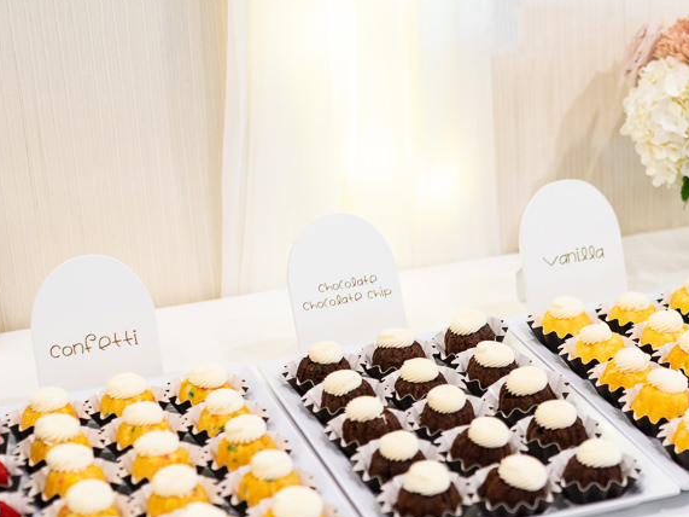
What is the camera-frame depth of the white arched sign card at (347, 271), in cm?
143.3
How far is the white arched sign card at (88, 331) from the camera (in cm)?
134.9
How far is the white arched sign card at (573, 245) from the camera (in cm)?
151.8
